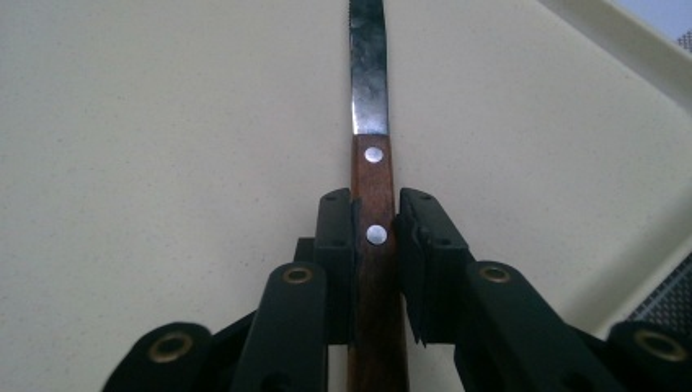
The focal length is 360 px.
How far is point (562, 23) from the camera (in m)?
0.157
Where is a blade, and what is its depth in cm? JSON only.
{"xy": [376, 85], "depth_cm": 13.1}
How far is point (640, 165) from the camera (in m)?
0.129
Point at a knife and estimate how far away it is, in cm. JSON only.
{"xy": [377, 345], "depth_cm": 8.0}
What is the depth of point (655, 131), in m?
0.135
